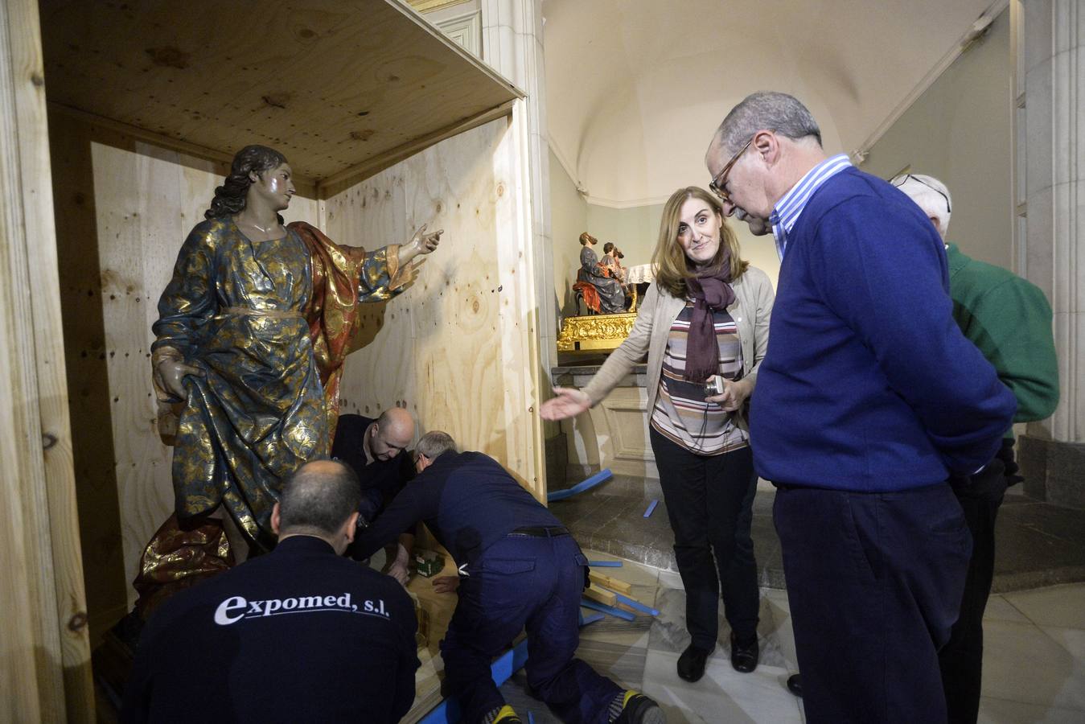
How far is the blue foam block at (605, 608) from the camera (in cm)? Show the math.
Edges: (581, 601), (635, 618)
Physical span ≈ 28.8 cm
Span in pixels = √((635 − 581)² + (618 − 601)²) = 57 px
Focal length ≈ 550 px
Distance from the camera = focal length × physical span / span in pixels = 550 × 28.8 / 57 = 277.9 cm
